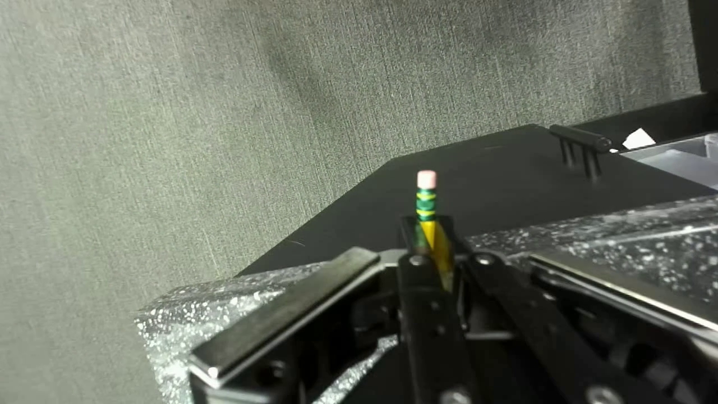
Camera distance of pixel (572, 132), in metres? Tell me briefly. 0.33 m, roughly.
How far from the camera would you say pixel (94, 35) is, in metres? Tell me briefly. It's about 1.21 m away.
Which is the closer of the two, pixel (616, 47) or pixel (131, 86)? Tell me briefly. Should be pixel (616, 47).
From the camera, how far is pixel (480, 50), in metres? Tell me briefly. Its depth is about 0.95 m.
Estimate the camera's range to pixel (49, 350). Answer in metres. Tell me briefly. Looks like 1.58 m.
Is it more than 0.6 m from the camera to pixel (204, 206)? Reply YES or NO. YES
